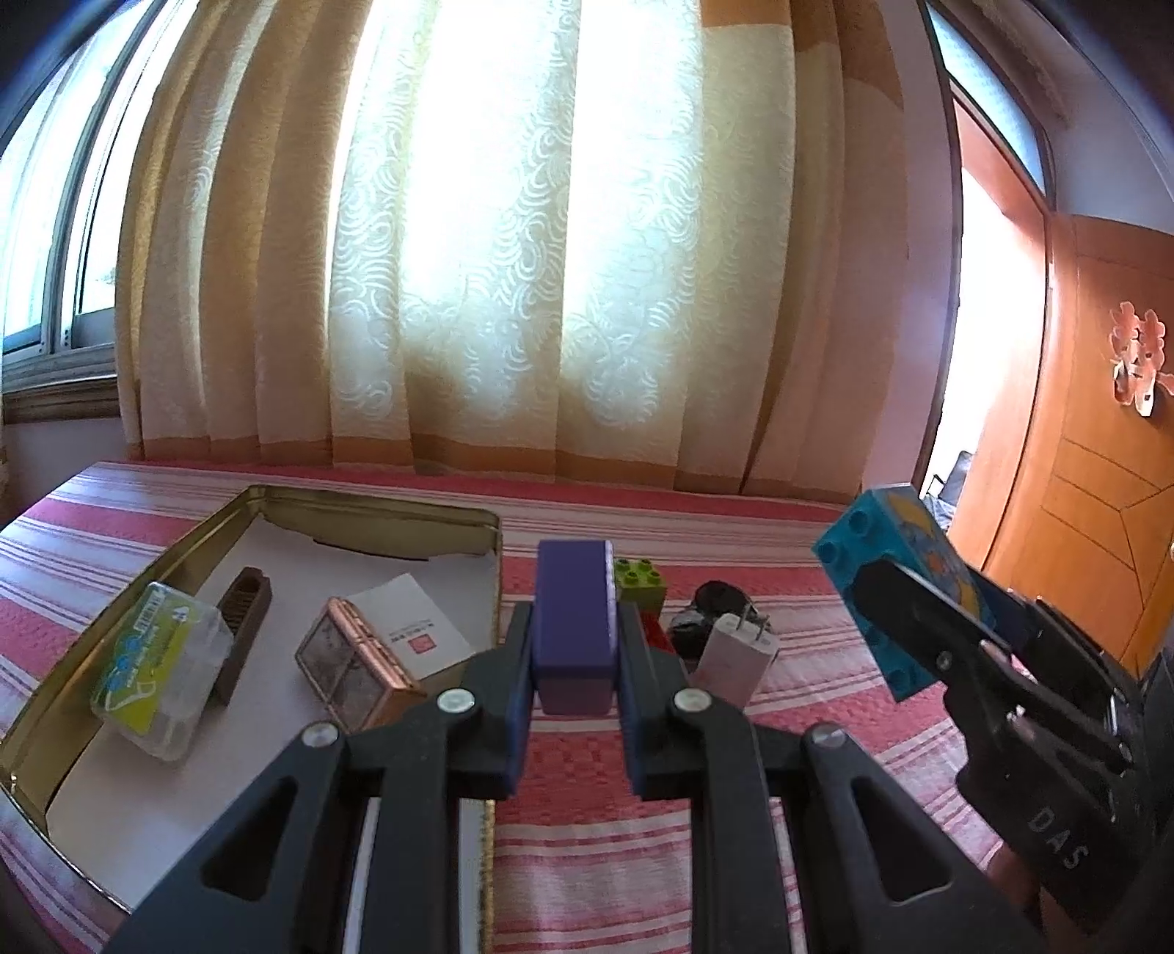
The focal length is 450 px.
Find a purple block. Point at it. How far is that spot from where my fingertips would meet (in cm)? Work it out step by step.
Where the fingertips would meet: at (573, 618), depth ~ 13.1 cm
Purple block: at (574, 624), depth ~ 10.0 cm
Forward = object depth - fingertip depth = 10.0 - 13.1 = -3.1 cm
Right of the fingertips ~ 0.0 cm
Down from the fingertips ~ -0.7 cm
Straight-line distance = sqrt(forward**2 + right**2 + down**2) = sqrt((-3.1)**2 + 0.0**2 + (-0.7)**2) = 3.2 cm
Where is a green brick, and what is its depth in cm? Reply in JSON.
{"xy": [640, 580], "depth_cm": 27.4}
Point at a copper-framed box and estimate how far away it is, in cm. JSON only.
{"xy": [353, 676], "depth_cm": 16.0}
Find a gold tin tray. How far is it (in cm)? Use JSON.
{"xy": [382, 507], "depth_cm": 29.1}
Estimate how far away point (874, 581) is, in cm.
10.4
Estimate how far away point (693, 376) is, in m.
0.514
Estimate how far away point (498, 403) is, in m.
0.458
